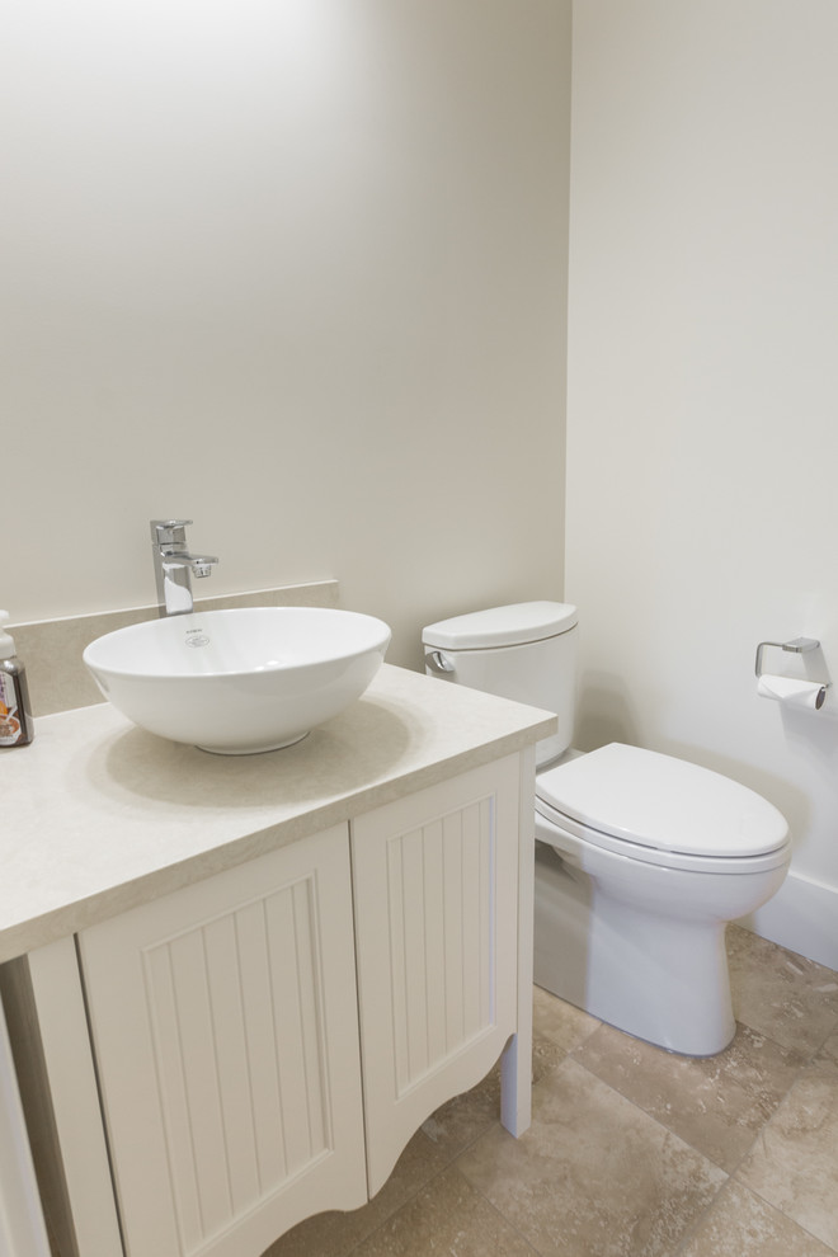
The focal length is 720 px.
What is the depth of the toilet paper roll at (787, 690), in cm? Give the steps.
Edges: (757, 683), (825, 699)
True span ≈ 15.1 cm
Apparent span = sqrt((825 - 757)^2 + (699 - 683)^2) = 70 px
Depth = focal length * true span / apparent span = 720 * 15.1 / 70 = 155.3 cm
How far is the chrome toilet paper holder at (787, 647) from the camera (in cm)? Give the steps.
Edges: (754, 660), (820, 646)
True span ≈ 14.7 cm
Apparent span = sqrt((820 - 754)^2 + (660 - 646)^2) = 67 px
Depth = focal length * true span / apparent span = 720 * 14.7 / 67 = 158.0 cm
